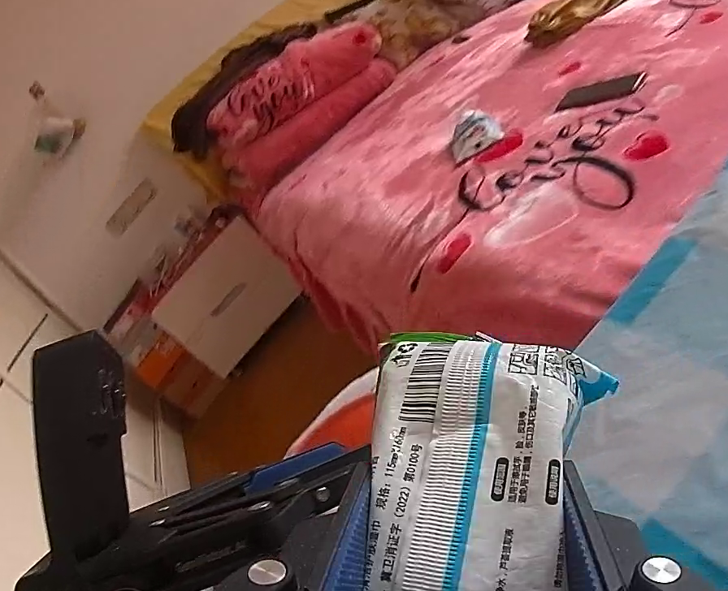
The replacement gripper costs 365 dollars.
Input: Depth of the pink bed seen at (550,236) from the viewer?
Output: 42.6 cm, roughly.
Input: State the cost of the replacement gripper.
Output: 365 dollars
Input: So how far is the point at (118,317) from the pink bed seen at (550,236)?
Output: About 182.6 cm apart.
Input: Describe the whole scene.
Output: A black and blue gripper holds a white packet with a barcode and Chinese text in a tilted view of a bedroom. Behind it is a bed with a pink cover decorated with hearts and lettering, with a few small items lying on top. A white cabinet stands beside the bed against a pale wall.
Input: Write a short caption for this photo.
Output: Gripper holding a packet in a bedroom
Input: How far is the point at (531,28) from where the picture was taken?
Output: Approximately 96.7 cm.
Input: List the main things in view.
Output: Gripper, white packet, bed, pink bedding, dark flat object, white cabinet
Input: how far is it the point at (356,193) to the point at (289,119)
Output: Around 77.3 cm, point to point.
